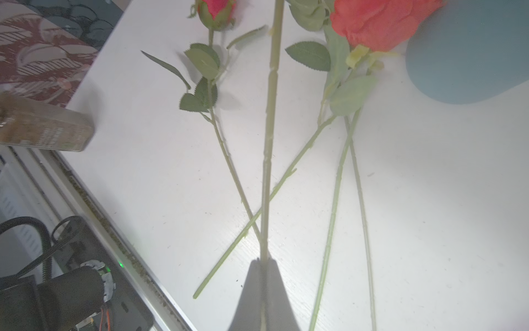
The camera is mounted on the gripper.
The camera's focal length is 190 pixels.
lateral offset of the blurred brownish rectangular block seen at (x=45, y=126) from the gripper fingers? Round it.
29 centimetres to the left.

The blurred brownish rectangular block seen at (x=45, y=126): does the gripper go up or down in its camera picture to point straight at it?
Up.

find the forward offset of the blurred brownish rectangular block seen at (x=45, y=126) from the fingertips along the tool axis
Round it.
18 centimetres.

